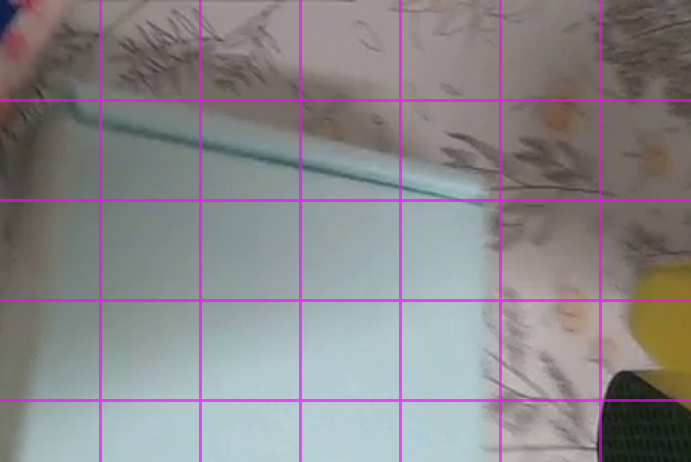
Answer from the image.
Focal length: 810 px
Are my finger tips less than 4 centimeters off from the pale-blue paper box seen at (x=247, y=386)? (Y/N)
N.

